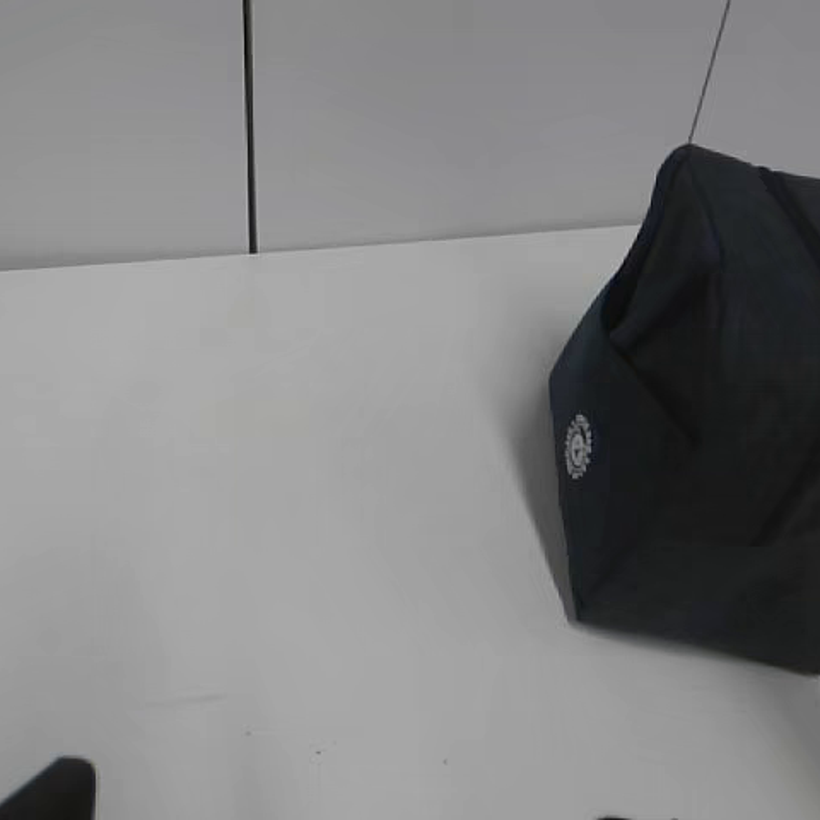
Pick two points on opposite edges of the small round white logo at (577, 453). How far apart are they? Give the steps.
Real size: about 3.4 cm
Opposite edges: (577, 414), (577, 479)
Size in the image = 479 - 414 = 65 px
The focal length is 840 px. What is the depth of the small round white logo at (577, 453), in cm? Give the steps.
Depth = focal length * real size / size in the image = 840 * 3.4 / 65 = 43.9 cm
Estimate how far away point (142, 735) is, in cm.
38.3
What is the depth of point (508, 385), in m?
0.560
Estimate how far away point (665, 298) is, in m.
0.377
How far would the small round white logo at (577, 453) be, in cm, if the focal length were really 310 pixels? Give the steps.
Depth = focal length * real size / size in the image = 310 * 3.4 / 65 = 16.2 cm
